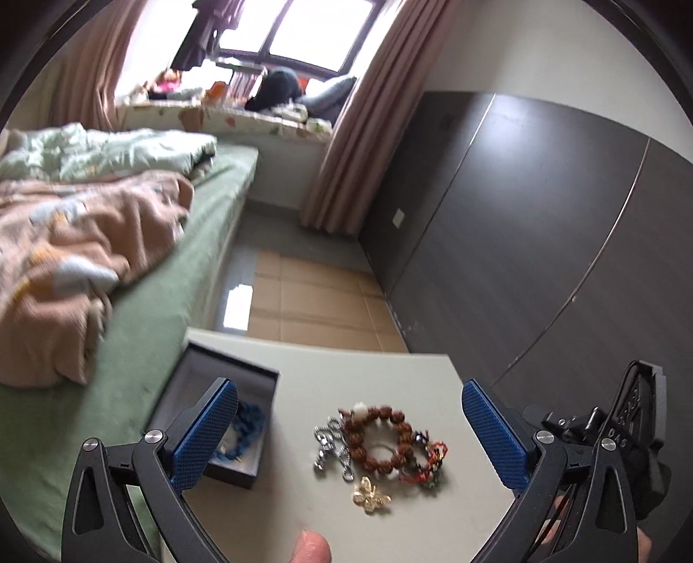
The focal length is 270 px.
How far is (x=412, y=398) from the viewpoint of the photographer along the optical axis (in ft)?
1.204

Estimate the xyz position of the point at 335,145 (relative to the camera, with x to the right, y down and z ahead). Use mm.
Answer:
(-77, -879, 1327)

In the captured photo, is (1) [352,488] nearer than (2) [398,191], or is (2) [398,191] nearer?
(1) [352,488]

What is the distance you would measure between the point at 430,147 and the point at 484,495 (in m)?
1.441

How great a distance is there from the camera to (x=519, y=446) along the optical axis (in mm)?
62

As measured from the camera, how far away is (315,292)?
4.074 feet

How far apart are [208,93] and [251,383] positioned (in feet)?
5.966

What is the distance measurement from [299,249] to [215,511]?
1423 mm

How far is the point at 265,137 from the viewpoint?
4.366 feet

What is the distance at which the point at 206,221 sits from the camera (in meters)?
0.539

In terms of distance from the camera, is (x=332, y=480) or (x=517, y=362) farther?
(x=517, y=362)

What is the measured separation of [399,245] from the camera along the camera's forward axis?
1.357 metres

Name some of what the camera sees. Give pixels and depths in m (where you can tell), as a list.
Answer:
- white bead (360, 408): 0.284 m
- bright window (302, 30)

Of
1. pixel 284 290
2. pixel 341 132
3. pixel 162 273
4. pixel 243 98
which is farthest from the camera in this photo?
pixel 243 98

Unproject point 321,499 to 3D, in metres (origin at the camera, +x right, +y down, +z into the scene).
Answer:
(-0.028, 0.201, 0.214)

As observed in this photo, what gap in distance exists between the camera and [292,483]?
8.62 inches

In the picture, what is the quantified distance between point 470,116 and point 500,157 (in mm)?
344

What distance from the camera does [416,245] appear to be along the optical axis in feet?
3.992
